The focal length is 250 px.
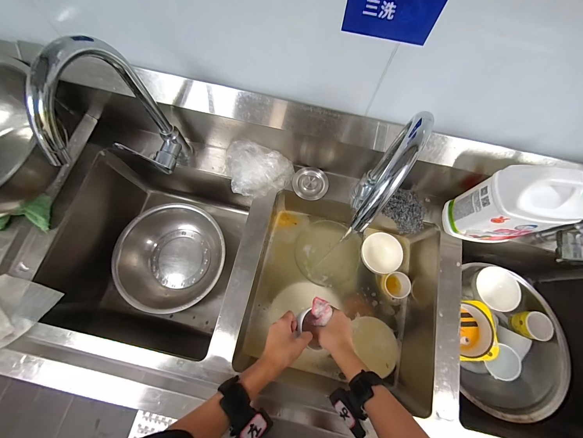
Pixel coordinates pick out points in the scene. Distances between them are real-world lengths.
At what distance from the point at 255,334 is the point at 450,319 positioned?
45.0 cm

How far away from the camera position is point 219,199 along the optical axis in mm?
783

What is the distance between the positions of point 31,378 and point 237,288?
0.40 metres

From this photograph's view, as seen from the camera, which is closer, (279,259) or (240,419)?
(240,419)

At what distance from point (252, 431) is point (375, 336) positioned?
1.291 feet

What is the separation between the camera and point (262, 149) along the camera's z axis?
1.846 feet

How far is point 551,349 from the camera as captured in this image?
65.0 centimetres

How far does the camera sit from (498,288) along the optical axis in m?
0.69

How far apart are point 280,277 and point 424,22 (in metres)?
0.59

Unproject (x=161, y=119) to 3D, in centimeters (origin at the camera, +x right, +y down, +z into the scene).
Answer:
(-25.6, -19.7, 49.0)

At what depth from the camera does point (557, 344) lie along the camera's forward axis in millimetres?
644

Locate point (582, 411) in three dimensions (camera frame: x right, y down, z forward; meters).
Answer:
(0.719, 0.475, 0.612)

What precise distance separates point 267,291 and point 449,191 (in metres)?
0.52

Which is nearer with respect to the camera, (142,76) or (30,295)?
(142,76)

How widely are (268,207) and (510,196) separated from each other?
44.5 cm

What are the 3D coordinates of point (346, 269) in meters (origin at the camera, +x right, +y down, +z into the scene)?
(0.157, 0.144, 0.708)

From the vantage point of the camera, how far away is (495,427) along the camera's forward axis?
68.4 cm

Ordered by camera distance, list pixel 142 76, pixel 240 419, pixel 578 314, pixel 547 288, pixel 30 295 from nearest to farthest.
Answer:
pixel 240 419 → pixel 142 76 → pixel 30 295 → pixel 578 314 → pixel 547 288

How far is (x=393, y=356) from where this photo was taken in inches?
25.16

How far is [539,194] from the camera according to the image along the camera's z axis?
382mm

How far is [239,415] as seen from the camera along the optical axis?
1.175 feet

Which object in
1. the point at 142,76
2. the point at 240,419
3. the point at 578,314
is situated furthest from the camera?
the point at 578,314

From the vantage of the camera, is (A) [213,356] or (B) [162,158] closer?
(A) [213,356]
